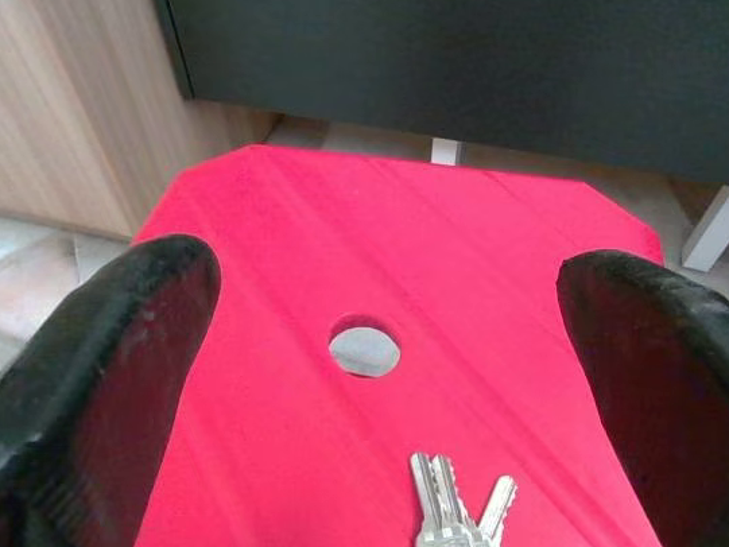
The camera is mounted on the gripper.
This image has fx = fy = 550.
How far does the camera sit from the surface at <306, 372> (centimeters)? Around 20.3 centimeters.
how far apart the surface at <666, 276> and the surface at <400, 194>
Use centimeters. Around 19.7 centimeters.
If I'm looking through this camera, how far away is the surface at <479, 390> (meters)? Around 0.202 meters.
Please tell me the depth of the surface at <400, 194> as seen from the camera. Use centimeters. Around 27.0 centimeters.
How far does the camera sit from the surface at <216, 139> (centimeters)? Around 85.9 centimeters.
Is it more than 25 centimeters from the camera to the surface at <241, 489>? No.
